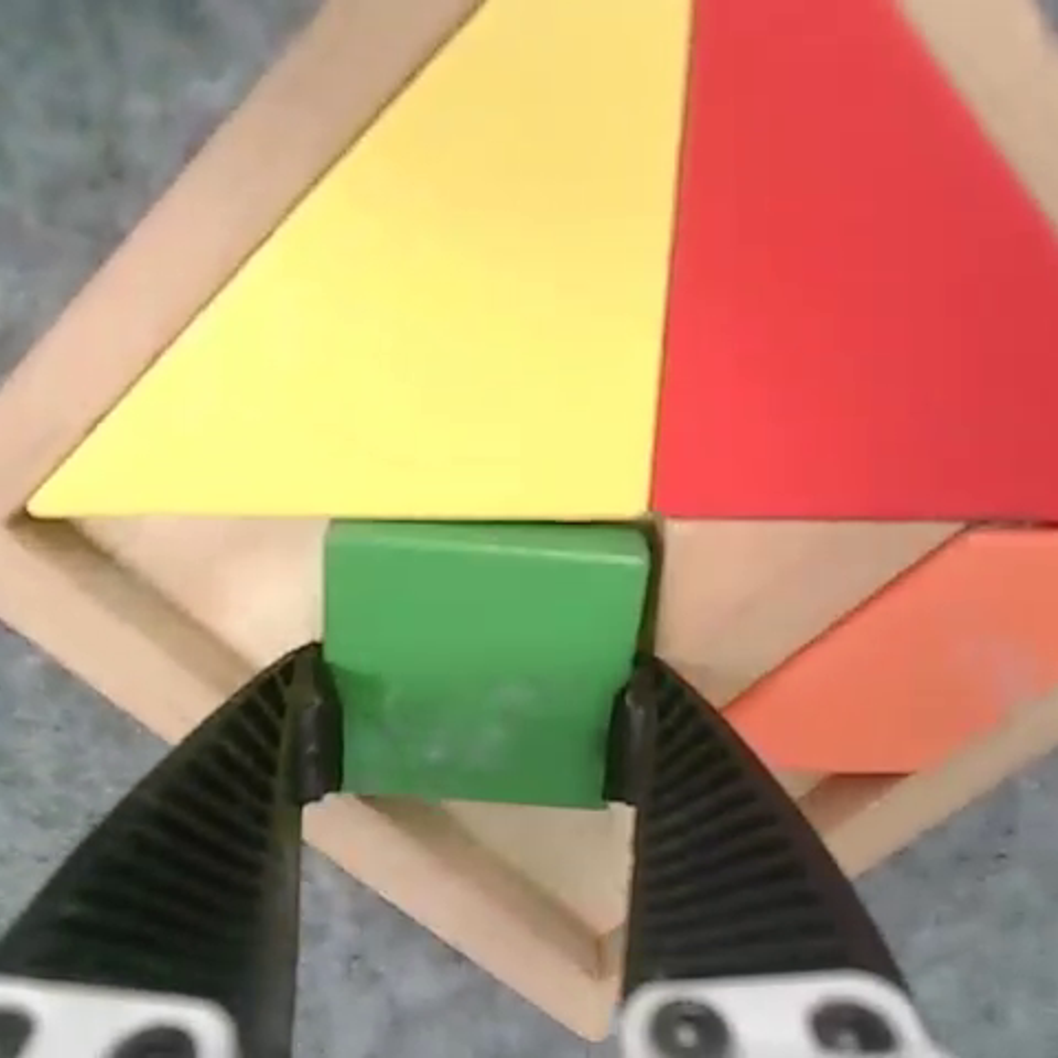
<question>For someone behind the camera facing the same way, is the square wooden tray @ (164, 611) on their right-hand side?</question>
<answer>no</answer>
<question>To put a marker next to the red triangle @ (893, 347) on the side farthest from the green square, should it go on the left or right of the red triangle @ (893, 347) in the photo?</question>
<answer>right</answer>
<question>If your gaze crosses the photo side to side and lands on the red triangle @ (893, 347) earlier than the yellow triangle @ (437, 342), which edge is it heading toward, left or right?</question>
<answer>left</answer>
